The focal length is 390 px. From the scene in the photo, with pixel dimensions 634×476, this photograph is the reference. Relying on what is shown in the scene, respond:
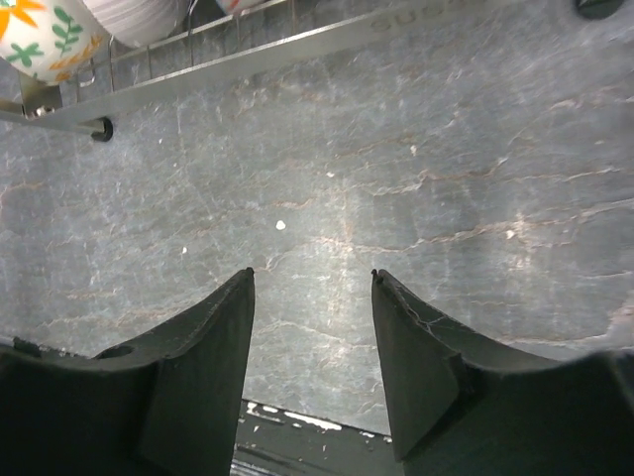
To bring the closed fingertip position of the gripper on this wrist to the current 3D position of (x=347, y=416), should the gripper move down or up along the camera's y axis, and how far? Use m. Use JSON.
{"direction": "down", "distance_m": 0.116}

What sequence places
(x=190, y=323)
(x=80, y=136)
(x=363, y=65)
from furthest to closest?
1. (x=80, y=136)
2. (x=363, y=65)
3. (x=190, y=323)

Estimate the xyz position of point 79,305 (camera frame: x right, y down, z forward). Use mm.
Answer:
(-247, 69, 399)

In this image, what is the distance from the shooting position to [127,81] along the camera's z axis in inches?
13.41

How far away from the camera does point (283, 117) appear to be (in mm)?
284

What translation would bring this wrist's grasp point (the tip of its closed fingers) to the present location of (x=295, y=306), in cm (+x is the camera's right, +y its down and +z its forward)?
(-1.4, 3.5, 14.8)

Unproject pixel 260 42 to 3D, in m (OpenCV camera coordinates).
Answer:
(-0.042, -0.146, 0.285)

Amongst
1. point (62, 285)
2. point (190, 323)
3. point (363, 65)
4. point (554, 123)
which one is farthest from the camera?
point (62, 285)

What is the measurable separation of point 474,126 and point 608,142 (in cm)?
7.0

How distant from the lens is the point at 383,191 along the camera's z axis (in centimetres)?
26.1

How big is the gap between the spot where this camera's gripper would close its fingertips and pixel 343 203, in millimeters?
132

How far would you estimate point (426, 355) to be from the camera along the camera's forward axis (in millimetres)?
77

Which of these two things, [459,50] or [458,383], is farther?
[459,50]

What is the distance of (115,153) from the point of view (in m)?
0.35

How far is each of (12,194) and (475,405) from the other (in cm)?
52.1

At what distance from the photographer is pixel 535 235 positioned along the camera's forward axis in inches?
8.97

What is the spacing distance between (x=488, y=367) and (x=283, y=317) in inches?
9.86

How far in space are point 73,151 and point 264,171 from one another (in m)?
0.22

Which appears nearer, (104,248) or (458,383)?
(458,383)

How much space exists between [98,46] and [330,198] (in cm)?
18.9

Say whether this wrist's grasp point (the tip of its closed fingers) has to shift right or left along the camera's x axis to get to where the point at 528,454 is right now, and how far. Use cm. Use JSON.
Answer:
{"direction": "right", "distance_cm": 2.8}

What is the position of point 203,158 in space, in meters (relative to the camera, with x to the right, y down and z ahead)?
(-0.093, -0.066, 0.316)

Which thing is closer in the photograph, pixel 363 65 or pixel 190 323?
pixel 190 323

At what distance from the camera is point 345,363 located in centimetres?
28.6

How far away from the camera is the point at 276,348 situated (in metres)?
0.31

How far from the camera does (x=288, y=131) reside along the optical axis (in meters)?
0.28

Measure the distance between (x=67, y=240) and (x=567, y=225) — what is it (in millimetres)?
437
